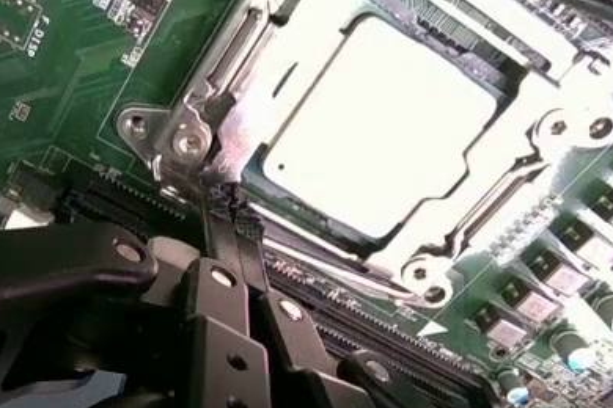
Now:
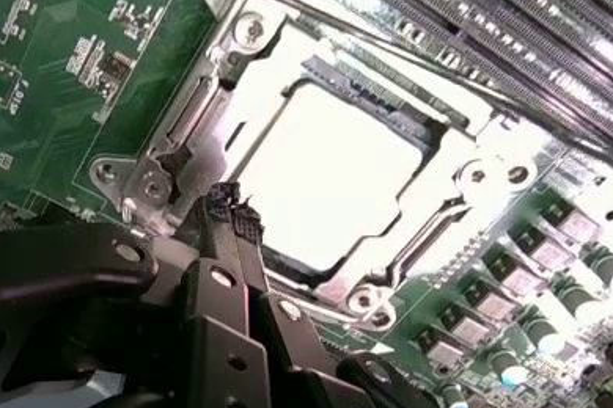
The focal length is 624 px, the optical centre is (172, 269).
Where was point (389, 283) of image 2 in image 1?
[448, 253]
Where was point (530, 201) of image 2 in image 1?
[611, 160]
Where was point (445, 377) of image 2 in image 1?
[502, 360]
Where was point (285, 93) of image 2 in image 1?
[344, 29]
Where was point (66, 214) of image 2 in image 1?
[90, 173]
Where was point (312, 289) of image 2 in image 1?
[362, 259]
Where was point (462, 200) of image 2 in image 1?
[538, 156]
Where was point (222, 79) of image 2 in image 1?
[272, 13]
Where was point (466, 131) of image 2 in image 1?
[547, 75]
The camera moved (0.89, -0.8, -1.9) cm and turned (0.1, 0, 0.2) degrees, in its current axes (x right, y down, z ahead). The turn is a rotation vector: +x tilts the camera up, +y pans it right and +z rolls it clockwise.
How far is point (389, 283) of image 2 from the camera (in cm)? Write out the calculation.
Same point in image 1: (448, 253)
Lens distortion: small
With the camera's turn undone = (448, 253) rotated by (-0.1, 0, -0.2) degrees = (448, 253)
Shift in x = 448 - 389 = 59 px
Pixels from centre = 448 - 172 = 276 px
Depth = (focal length * move right - pixels from centre * move ahead) / shift = (624 * 0.89 - 276 * (-1.9)) / 59 = (555.36 - (-524.4)) / 59 = 1079.76 / 59 = 18.3 cm
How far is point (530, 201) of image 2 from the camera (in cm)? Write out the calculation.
Same point in image 1: (611, 160)
Lens distortion: too large to triangulate
Depth ~ 16.9 cm
